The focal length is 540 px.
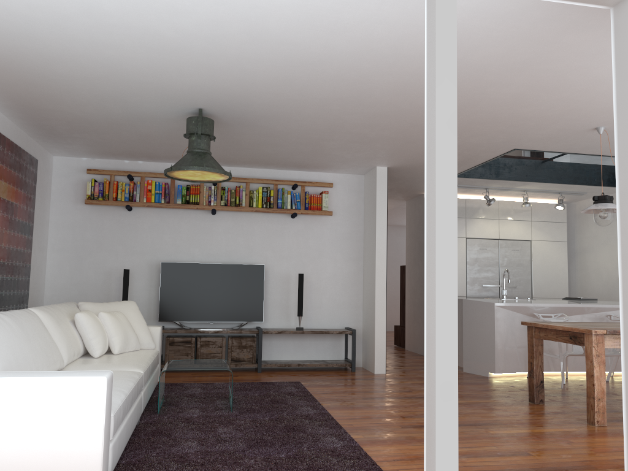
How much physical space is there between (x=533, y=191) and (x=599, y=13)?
5.41m

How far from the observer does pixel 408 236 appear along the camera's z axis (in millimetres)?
9151

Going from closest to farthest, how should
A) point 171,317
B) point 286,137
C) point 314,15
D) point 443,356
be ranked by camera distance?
1. point 443,356
2. point 314,15
3. point 286,137
4. point 171,317

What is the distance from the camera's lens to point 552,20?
299cm

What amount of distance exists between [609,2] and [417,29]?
1.06 metres

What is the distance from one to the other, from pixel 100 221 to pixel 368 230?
3290 millimetres

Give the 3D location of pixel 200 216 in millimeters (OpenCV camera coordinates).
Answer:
(-1416, -240, 6767)

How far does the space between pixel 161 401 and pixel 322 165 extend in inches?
135

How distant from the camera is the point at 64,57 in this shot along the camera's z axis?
3631 millimetres

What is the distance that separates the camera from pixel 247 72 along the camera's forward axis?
3809 mm

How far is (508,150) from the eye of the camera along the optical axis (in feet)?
19.0

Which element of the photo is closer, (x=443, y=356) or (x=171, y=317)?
(x=443, y=356)

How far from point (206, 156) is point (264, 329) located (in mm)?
2719

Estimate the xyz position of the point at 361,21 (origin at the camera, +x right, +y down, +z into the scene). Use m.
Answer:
(0.27, -1.20, 3.04)

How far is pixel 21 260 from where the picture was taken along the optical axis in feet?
18.0

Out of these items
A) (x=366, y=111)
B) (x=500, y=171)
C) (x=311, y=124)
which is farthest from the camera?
(x=500, y=171)

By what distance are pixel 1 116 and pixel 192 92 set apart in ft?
6.42

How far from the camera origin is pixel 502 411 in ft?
15.1

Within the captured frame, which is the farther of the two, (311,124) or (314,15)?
(311,124)

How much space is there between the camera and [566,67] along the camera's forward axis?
3.61 metres

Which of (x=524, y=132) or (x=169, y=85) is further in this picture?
(x=524, y=132)

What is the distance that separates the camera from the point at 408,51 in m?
3.43

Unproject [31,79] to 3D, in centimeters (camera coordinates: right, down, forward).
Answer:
(-209, -116, 403)
